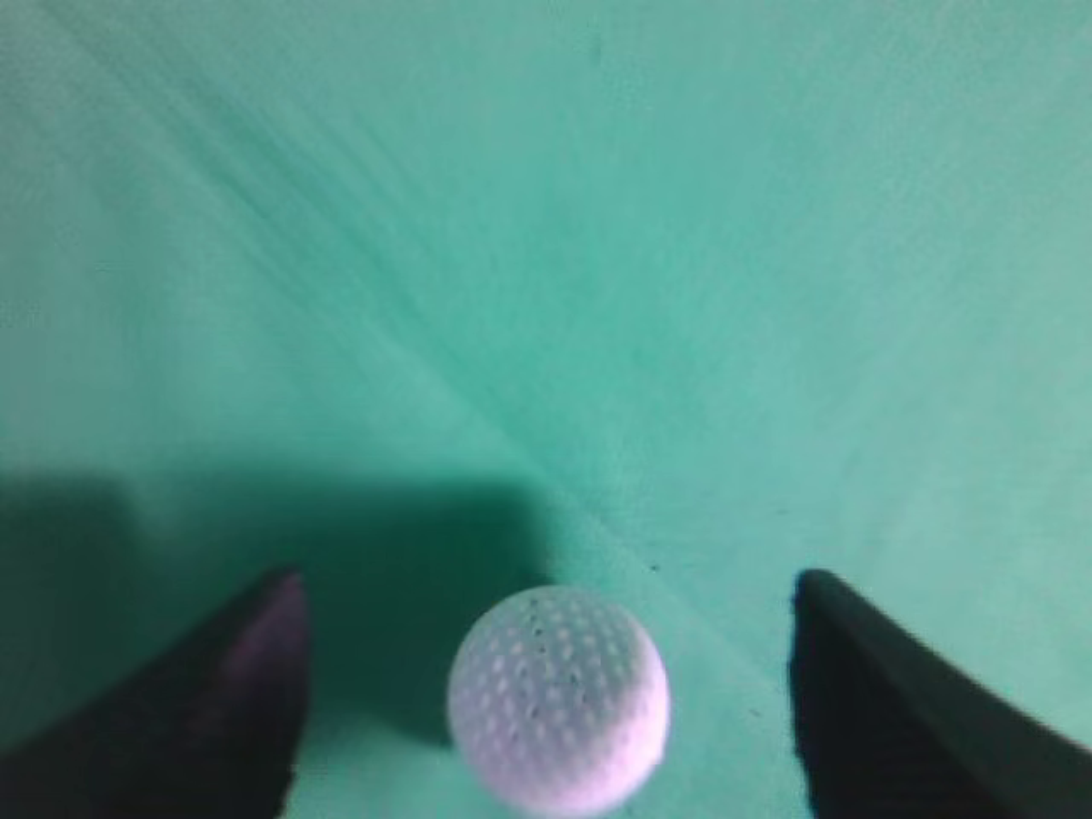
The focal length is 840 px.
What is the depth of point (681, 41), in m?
0.19
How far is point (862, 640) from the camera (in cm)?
9.4
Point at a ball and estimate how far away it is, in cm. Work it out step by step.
Pixel: (558, 698)
Endpoints: (447, 702), (669, 702)
Size in the image = 669 - 447 = 222 px
Real size ≈ 4.2 cm
Depth = focal length · real size / size in the image = 840 · 4.2 / 222 = 15.9 cm
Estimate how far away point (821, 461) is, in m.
0.20
